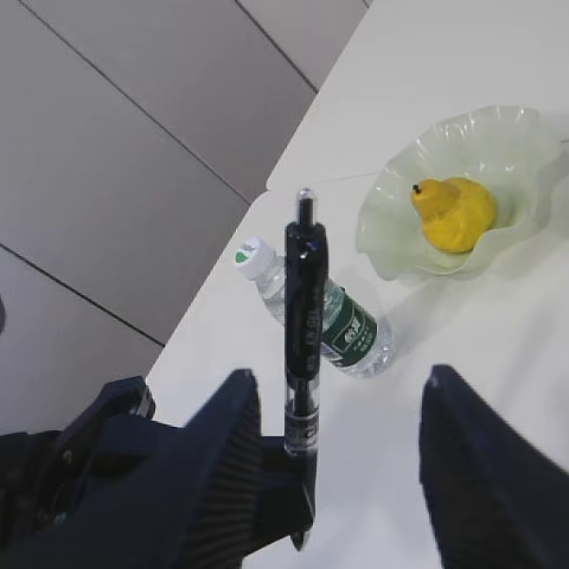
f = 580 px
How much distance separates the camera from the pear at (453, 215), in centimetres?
Approximately 54.5 centimetres.
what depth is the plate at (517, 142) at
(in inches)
Approximately 23.2 inches.
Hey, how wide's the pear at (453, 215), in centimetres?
Approximately 7.2 centimetres.
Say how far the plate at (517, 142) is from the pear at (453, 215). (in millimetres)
Approximately 115 millimetres.
